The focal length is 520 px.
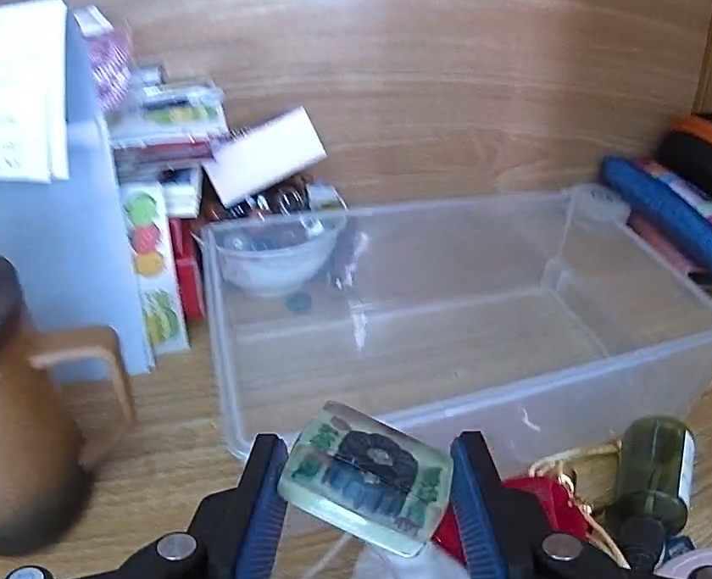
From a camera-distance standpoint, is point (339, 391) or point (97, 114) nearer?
point (97, 114)

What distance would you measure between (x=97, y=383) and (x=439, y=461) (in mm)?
244

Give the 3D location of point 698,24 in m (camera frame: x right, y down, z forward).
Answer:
(0.354, -0.286, 0.408)

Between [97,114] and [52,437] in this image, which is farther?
[97,114]

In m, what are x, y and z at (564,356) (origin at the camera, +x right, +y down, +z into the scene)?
(0.135, 0.042, 0.318)

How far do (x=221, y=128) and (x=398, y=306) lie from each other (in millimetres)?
166

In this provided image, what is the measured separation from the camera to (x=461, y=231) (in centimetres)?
33.5

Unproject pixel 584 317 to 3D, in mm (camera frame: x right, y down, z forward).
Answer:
(162, 18, 345)

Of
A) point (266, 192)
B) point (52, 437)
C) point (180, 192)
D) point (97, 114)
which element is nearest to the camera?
point (52, 437)

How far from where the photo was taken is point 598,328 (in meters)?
0.33

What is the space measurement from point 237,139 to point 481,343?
0.20 meters

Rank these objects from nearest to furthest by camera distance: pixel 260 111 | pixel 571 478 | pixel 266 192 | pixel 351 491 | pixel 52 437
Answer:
pixel 351 491 < pixel 52 437 < pixel 571 478 < pixel 266 192 < pixel 260 111

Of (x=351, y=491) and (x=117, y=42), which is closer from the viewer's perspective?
(x=351, y=491)

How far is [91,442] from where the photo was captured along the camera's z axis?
215mm

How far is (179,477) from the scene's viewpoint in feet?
0.77

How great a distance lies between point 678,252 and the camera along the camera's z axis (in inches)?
15.81

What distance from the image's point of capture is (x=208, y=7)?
308 mm

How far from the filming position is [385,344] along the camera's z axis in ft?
1.06

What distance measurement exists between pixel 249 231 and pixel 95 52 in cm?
13.8

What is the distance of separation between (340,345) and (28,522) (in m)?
0.20

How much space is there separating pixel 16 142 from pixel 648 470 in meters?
0.30

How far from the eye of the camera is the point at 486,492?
92 mm

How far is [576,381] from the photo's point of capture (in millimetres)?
198
